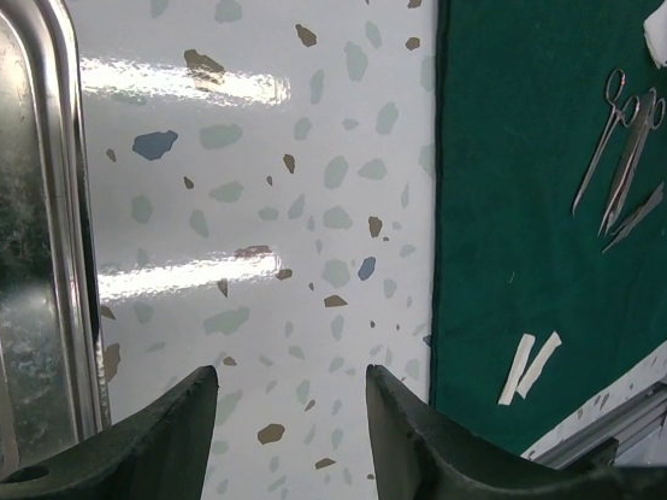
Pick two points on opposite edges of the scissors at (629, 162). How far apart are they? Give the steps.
Physical span ≈ 13.5 cm
Edge pixels: (600, 233), (657, 98)
Span in the image = √((657 − 600)² + (233 − 98)²) = 147 px
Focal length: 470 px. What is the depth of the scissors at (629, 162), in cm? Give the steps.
Depth = focal length × physical span ÷ span in the image = 470 × 13.5 ÷ 147 = 43.2 cm
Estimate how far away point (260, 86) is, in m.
0.219
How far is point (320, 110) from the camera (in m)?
0.241
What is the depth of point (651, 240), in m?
0.533
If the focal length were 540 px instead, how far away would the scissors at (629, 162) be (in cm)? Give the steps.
Depth = focal length × physical span ÷ span in the image = 540 × 13.5 ÷ 147 = 49.6 cm
